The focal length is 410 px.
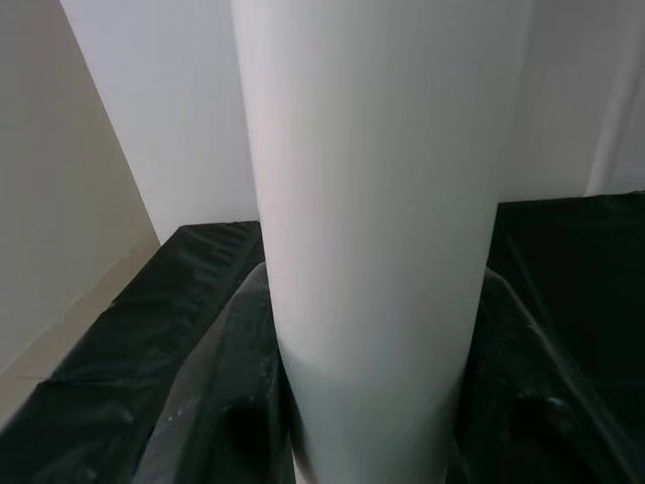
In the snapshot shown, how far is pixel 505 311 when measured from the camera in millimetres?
65

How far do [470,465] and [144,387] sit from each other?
39.4 centimetres

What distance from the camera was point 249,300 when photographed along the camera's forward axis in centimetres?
6.8

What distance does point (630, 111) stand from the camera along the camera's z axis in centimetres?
53.4

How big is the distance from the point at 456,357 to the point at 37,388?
48.4 centimetres

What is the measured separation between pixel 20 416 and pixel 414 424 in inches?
17.93

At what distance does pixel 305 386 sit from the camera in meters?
0.06

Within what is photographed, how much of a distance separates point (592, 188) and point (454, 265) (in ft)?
2.15

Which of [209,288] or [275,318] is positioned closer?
[275,318]

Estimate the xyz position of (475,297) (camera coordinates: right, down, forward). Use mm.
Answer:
(21, 8, 58)

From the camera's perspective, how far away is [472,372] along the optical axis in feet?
0.20

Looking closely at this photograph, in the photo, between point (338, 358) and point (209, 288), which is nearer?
point (338, 358)

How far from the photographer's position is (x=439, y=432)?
0.212 ft

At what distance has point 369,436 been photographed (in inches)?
2.44

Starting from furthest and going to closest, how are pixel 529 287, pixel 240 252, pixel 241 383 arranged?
pixel 240 252
pixel 529 287
pixel 241 383

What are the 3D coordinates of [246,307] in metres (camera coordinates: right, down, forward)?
(-0.013, 0.011, 0.066)

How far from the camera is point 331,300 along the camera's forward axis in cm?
5.5

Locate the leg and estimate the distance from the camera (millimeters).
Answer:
(373, 253), 53 millimeters
